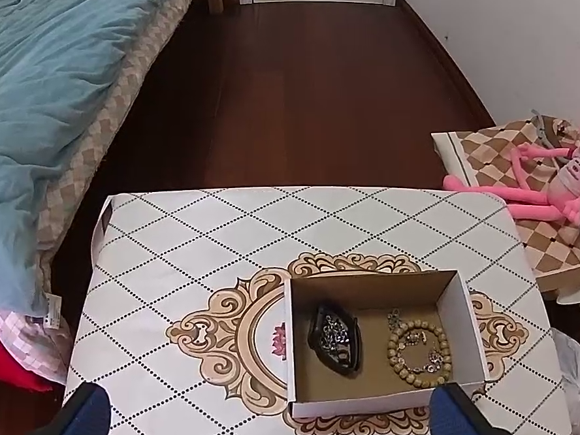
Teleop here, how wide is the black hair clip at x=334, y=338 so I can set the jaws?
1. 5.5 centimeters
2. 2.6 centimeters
1
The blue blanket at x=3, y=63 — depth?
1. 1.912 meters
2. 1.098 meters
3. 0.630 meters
3
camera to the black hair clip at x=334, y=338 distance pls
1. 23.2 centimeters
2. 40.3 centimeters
2
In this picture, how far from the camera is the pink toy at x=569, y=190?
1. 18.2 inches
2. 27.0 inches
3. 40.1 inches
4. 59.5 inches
2
